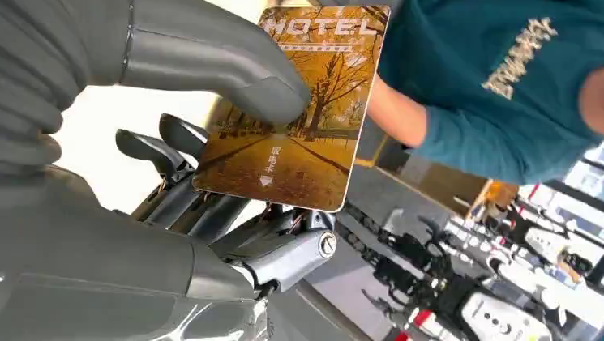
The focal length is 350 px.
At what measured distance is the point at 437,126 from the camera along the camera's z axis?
0.659 m

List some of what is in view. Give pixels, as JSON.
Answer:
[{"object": "card", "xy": [333, 117]}]

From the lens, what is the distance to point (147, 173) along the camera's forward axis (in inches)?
14.37

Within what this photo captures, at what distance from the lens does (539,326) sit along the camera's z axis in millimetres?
1706

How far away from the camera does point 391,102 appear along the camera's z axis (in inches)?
23.58

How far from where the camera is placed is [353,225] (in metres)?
2.575

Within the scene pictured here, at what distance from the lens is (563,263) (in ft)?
11.412
